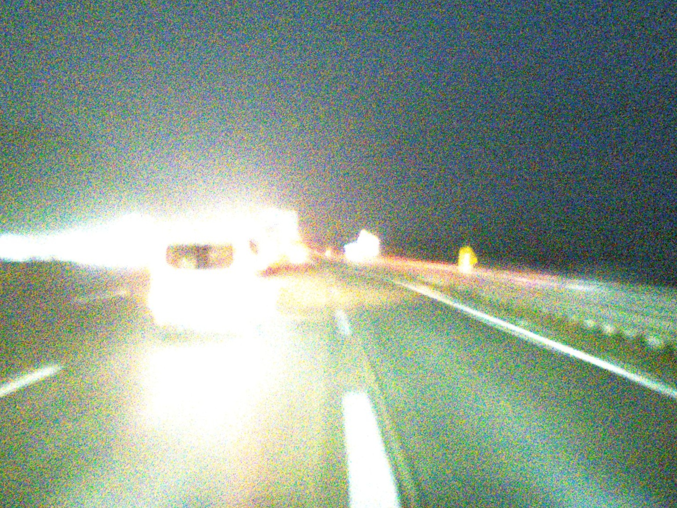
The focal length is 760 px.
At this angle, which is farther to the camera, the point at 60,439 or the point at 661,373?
the point at 661,373

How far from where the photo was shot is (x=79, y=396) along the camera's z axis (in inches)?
312

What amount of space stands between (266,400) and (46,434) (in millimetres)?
2336

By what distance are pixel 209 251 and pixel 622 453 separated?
682 cm

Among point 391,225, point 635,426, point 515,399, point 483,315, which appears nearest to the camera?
point 635,426

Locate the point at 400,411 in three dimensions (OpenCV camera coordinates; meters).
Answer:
(0.59, 1.43, 7.26)

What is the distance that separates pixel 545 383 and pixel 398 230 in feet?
226

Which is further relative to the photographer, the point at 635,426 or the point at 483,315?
the point at 483,315

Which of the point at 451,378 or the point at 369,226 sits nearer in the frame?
the point at 451,378

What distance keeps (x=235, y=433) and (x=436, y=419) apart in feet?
6.14

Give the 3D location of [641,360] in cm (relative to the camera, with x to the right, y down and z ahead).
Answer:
(448, 150, 1123)

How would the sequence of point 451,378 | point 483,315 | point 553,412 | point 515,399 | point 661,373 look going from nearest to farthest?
1. point 553,412
2. point 515,399
3. point 451,378
4. point 661,373
5. point 483,315

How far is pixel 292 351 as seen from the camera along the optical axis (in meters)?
11.5

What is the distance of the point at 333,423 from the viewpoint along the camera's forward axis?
6880mm

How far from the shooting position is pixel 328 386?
28.7 ft

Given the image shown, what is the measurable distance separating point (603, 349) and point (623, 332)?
4.10ft

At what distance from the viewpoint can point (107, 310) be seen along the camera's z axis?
11006mm

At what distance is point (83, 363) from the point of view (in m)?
10.3

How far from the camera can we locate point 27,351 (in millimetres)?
11351

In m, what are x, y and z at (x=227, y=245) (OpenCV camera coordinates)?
(-1.65, -0.12, 11.32)

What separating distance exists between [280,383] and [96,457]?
312 centimetres

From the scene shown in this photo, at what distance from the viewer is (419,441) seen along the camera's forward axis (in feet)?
20.7

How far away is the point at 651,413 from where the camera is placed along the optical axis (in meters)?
7.56
